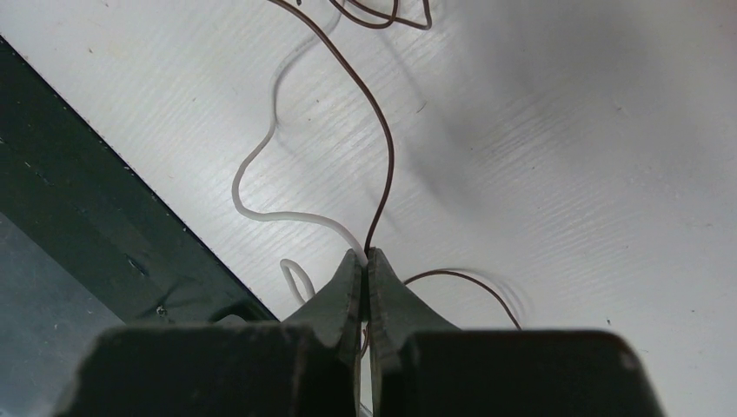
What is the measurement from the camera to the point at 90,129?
233mm

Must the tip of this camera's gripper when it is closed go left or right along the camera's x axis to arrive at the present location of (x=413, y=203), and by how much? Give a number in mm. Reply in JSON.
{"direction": "right", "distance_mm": 27}

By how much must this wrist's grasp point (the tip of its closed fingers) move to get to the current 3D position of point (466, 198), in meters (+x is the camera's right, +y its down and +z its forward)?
(0.053, -0.024, 0.042)

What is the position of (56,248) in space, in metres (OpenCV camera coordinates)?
(-0.244, 0.030, 0.293)

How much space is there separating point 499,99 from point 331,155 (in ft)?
0.285

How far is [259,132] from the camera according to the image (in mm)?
203

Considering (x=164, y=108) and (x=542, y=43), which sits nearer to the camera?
(x=542, y=43)

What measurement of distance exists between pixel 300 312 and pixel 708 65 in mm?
178

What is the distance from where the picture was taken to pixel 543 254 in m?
0.194

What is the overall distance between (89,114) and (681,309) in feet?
1.151

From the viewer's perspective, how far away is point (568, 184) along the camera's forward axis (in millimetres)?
175

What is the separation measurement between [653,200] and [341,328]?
170 mm

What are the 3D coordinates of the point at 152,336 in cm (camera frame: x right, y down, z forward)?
(-1.9, 1.1, 3.2)

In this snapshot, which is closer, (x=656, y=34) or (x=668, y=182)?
(x=656, y=34)

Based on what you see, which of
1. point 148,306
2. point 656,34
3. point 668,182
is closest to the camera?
point 656,34

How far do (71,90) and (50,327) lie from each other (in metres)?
0.257

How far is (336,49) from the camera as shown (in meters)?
0.173

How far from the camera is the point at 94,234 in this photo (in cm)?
27.5

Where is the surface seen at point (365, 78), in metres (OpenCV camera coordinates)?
(0.000, -0.063, 0.176)

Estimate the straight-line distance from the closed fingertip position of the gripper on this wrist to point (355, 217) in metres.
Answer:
0.065

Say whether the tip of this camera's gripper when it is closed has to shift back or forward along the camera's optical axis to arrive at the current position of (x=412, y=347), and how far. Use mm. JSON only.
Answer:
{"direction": "back", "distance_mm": 117}

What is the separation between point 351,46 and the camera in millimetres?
171

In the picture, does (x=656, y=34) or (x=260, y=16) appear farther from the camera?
(x=260, y=16)

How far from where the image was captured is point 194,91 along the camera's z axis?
0.201 metres

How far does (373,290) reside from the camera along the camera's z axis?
0.323ft

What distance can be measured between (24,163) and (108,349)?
317 mm

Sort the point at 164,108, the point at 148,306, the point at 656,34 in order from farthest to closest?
the point at 148,306 > the point at 164,108 > the point at 656,34
